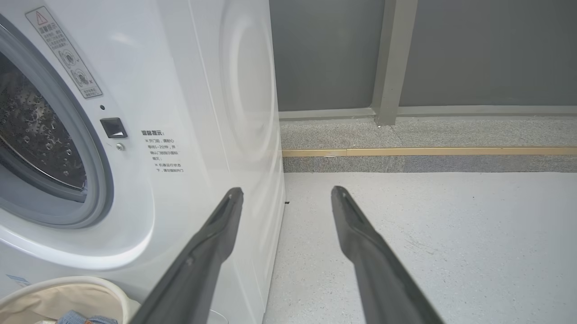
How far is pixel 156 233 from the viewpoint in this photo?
29.0 cm

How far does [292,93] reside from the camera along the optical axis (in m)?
1.129

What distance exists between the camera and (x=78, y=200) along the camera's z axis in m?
0.379

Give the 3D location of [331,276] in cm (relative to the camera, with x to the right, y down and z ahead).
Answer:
(11.6, 30.5, 57.6)

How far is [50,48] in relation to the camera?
19.3 centimetres

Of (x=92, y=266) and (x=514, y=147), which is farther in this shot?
(x=514, y=147)

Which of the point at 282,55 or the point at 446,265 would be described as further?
the point at 282,55

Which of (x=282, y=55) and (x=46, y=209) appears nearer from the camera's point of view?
(x=46, y=209)

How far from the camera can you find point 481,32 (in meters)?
0.904

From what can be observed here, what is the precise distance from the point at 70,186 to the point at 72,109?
25.6cm

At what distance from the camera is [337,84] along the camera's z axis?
108.5cm

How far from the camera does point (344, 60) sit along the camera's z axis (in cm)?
102.4

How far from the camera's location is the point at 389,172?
0.952 meters

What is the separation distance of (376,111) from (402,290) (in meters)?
1.132

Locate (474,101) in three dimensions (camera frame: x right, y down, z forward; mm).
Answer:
(924, -291, 1062)

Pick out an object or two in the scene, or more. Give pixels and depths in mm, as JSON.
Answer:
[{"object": "dark grey wall", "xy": [324, 50], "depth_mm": 1007}, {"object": "post", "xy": [387, 59], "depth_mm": 931}, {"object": "brass strip", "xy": [451, 151], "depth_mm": 874}]

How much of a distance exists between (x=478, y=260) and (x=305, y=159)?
64.8cm

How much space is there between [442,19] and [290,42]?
0.649 metres
